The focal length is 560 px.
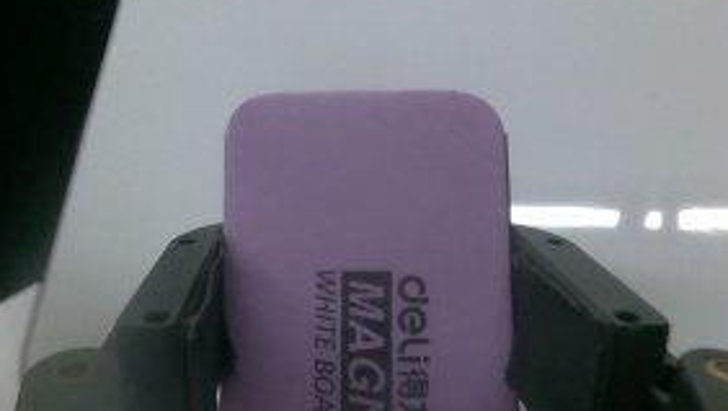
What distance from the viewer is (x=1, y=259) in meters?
1.301

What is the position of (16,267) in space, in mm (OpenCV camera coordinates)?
(-875, 155, 1332)

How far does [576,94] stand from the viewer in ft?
0.584

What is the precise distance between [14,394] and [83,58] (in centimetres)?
131.6

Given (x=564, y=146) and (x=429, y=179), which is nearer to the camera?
(x=429, y=179)

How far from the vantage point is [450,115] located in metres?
0.091

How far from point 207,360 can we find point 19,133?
1504mm

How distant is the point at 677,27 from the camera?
169mm

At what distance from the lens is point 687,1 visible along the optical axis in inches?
6.71

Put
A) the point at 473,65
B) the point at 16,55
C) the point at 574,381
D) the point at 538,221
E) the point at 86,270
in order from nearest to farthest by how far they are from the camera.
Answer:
the point at 574,381 < the point at 538,221 < the point at 473,65 < the point at 86,270 < the point at 16,55

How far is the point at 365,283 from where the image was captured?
8.5 cm

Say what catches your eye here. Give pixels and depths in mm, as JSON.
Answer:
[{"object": "purple magnetic whiteboard eraser", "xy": [367, 311], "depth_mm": 85}]

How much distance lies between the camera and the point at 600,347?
0.227 ft

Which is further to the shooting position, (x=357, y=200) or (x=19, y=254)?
(x=19, y=254)

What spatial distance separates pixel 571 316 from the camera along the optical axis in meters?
0.074

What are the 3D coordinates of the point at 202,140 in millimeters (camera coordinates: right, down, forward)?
(-75, -30, 255)

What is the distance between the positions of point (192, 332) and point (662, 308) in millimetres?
128

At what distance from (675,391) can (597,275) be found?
19mm
